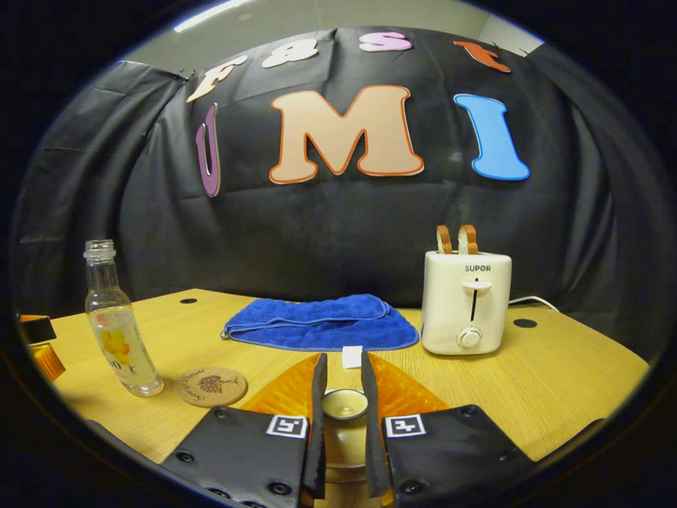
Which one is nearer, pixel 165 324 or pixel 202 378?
pixel 202 378

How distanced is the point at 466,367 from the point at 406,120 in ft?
2.072

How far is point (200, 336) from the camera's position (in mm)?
360

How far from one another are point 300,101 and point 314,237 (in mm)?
468

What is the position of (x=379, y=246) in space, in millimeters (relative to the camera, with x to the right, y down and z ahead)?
(99, -21, 542)

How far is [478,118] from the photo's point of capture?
41.7cm

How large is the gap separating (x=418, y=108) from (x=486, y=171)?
26.7 cm

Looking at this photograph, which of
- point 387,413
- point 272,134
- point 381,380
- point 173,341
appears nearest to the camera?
point 387,413

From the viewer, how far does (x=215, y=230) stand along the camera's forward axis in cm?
65.4

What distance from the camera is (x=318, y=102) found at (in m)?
0.504

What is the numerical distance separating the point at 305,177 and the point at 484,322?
52.9 centimetres

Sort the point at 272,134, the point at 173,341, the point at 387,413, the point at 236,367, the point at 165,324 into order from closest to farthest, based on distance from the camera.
the point at 387,413, the point at 236,367, the point at 173,341, the point at 165,324, the point at 272,134

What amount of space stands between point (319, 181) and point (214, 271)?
49.3 centimetres

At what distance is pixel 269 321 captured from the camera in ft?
1.334

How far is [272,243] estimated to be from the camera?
61.2 cm

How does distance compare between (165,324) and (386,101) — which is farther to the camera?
(386,101)

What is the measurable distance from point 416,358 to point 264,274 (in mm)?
500

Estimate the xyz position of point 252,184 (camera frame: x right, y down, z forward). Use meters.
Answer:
(-0.251, -0.229, 0.589)

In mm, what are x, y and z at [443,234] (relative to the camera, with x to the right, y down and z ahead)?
(186, -40, 364)

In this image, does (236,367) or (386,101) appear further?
(386,101)

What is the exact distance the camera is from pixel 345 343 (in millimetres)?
344

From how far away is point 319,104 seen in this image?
504mm

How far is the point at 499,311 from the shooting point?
251 millimetres
